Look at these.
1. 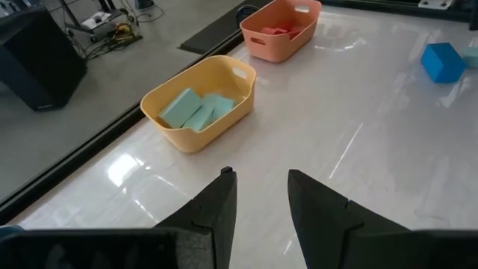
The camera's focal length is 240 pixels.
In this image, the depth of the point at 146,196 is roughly 29.7 centimetres.
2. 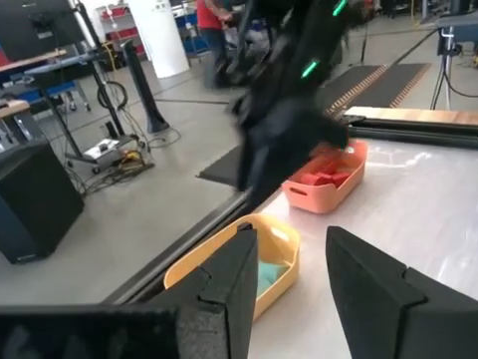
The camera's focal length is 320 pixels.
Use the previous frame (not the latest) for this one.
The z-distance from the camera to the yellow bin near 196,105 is 36.1 centimetres.
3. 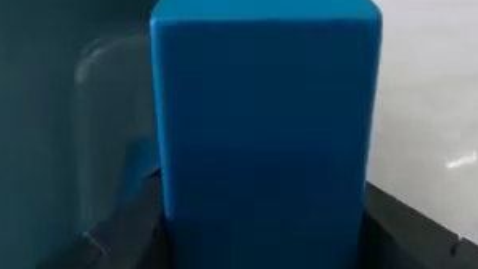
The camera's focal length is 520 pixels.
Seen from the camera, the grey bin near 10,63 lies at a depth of 15.2 centimetres.
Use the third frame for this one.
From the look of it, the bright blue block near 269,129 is 7.2 centimetres from the camera.
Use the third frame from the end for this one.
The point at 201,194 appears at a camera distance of 7.9 centimetres.
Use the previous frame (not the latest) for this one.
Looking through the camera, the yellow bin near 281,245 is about 42.0 centimetres away.
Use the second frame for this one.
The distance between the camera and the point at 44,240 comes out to 214.3 centimetres.
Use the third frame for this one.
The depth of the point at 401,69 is 18.2 centimetres.
